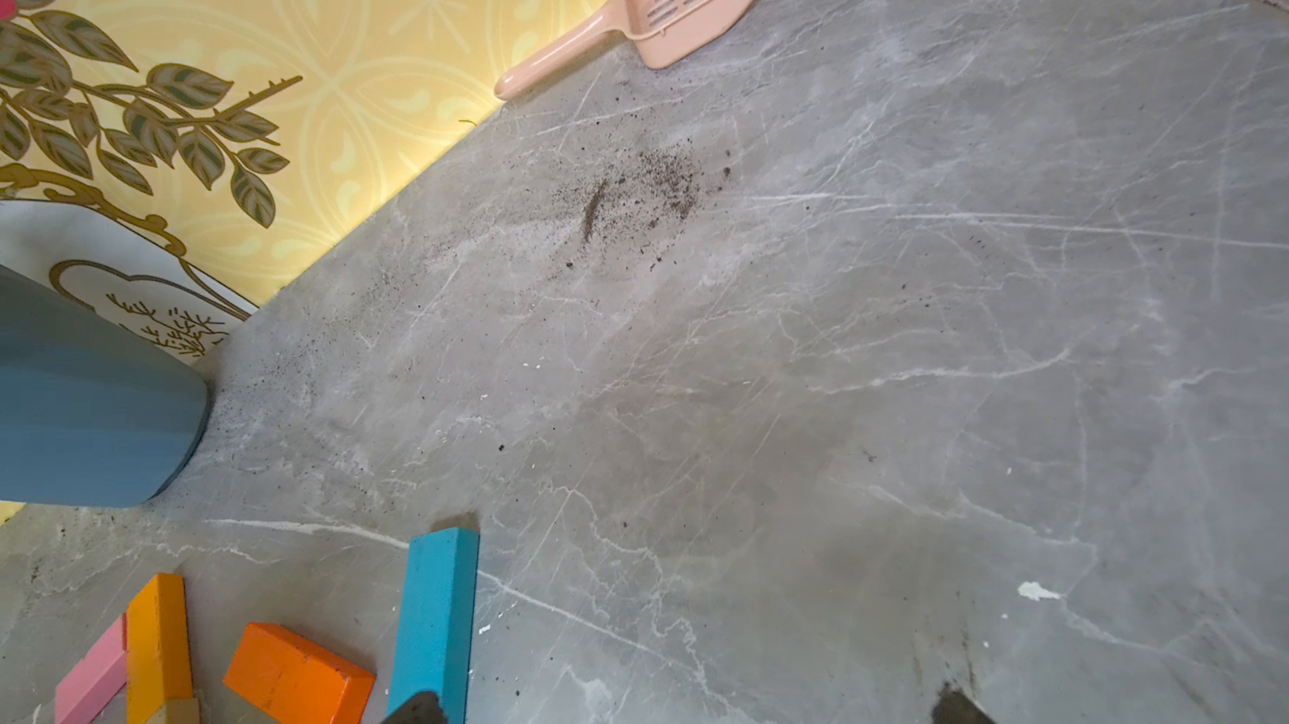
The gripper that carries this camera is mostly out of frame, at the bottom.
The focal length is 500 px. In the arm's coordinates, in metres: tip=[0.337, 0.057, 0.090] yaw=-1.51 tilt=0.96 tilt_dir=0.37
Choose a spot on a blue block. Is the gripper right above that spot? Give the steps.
Blue block: pixel (431, 652)
Going straight down, the gripper lands at: (781, 704)
Gap right in the picture ~ -0.144 m
Gap up in the picture ~ 0.016 m
Picture right, in the arm's axes = (cos(yaw), sin(yaw)) = (cos(-1.51), sin(-1.51)) = (0.061, -0.998)
Picture up, in the arm's axes = (-sin(yaw), cos(yaw)) = (0.998, 0.061)
Move = gap right * picture right + gap up * picture up = -0.144 * (0.061, -0.998) + 0.016 * (0.998, 0.061) = (0.007, 0.145) m
New position = tip + move = (0.337, 0.057) + (0.007, 0.145) = (0.344, 0.202) m
Distance to move = sqrt(0.007**2 + 0.145**2) = 0.145 m
Lined up (within 0.02 m)? 0.145 >= 0.02, so no
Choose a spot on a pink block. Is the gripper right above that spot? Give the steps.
Pink block: pixel (95, 680)
Going straight down, the gripper lands at: (781, 704)
Gap right in the picture ~ -0.410 m
Gap up in the picture ~ 0.005 m
Picture right, in the arm's axes = (cos(yaw), sin(yaw)) = (cos(-1.51), sin(-1.51)) = (0.061, -0.998)
Picture up, in the arm's axes = (-sin(yaw), cos(yaw)) = (0.998, 0.061)
Move = gap right * picture right + gap up * picture up = -0.410 * (0.061, -0.998) + 0.005 * (0.998, 0.061) = (-0.020, 0.409) m
New position = tip + move = (0.337, 0.057) + (-0.020, 0.409) = (0.317, 0.466) m
Distance to move = sqrt((-0.020)**2 + 0.409**2) = 0.409 m
Lined up (within 0.02 m)? 0.409 >= 0.02, so no
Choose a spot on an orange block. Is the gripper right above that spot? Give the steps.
Orange block: pixel (297, 680)
Going straight down, the gripper lands at: (781, 704)
Gap right in the picture ~ -0.228 m
Gap up in the picture ~ 0.005 m
Picture right, in the arm's axes = (cos(yaw), sin(yaw)) = (cos(-1.51), sin(-1.51)) = (0.061, -0.998)
Picture up, in the arm's axes = (-sin(yaw), cos(yaw)) = (0.998, 0.061)
Move = gap right * picture right + gap up * picture up = -0.228 * (0.061, -0.998) + 0.005 * (0.998, 0.061) = (-0.009, 0.228) m
New position = tip + move = (0.337, 0.057) + (-0.009, 0.228) = (0.328, 0.285) m
Distance to move = sqrt((-0.009)**2 + 0.228**2) = 0.228 m
Lined up (within 0.02 m)? 0.228 >= 0.02, so no
